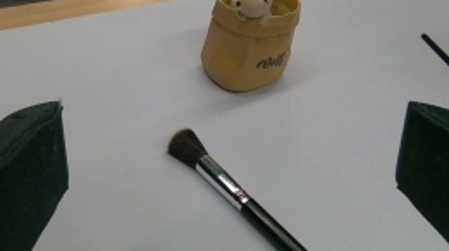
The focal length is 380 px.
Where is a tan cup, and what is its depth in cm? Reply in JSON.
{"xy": [246, 48], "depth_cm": 32.1}
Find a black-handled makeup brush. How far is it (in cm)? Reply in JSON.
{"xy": [186, 148], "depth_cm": 27.5}
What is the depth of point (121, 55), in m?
0.383
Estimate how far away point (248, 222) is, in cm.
24.5
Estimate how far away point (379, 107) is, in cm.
35.1
